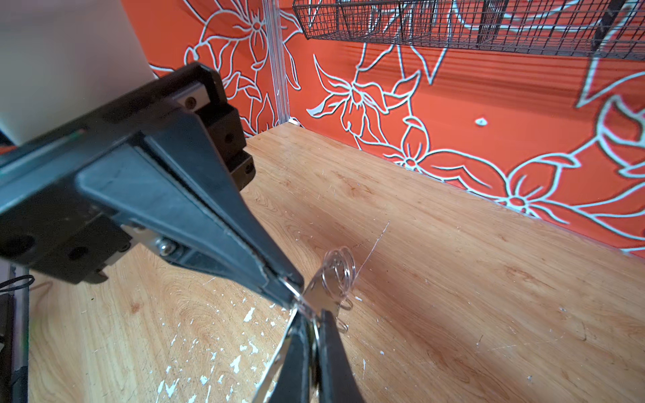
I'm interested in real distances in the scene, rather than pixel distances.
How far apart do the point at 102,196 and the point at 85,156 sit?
0.72 inches

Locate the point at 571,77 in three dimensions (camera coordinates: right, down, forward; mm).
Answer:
(403, -172, 354)

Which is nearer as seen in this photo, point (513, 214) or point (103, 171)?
point (103, 171)

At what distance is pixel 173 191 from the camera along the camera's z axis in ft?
0.270

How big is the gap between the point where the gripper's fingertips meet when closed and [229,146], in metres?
0.106

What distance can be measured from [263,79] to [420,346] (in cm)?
80.9

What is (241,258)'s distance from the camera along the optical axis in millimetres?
81

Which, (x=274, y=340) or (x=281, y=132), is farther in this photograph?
(x=281, y=132)

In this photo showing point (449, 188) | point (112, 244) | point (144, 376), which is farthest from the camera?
point (449, 188)

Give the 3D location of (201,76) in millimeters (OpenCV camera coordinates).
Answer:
(-59, -58, 119)

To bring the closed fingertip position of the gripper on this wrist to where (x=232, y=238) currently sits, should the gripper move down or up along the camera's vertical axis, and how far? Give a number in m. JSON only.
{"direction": "up", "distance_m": 0.036}

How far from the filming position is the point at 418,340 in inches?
11.37

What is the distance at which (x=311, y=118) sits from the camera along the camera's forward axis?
31.65 inches

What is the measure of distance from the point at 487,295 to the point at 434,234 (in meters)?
0.117

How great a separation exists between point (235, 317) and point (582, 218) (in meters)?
0.624

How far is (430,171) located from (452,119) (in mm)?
131

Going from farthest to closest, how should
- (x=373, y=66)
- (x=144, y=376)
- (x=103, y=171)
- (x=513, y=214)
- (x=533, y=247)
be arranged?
(x=373, y=66) > (x=513, y=214) > (x=533, y=247) > (x=144, y=376) > (x=103, y=171)

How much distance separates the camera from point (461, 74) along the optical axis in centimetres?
45.0

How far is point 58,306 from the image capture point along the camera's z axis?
344mm

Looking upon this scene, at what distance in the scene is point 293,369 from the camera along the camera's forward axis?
6.5cm

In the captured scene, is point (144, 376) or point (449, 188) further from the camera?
point (449, 188)

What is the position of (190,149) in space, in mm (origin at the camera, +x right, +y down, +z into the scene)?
(-49, -17, 89)

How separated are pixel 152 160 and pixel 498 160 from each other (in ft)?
1.928

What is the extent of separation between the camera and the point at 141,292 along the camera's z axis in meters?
0.356

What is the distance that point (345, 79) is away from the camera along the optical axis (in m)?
0.643

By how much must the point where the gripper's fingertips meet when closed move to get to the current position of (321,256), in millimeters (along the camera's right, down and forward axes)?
(12, 50, 300)

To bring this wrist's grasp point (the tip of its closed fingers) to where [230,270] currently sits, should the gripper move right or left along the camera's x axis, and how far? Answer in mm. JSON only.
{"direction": "left", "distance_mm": 37}
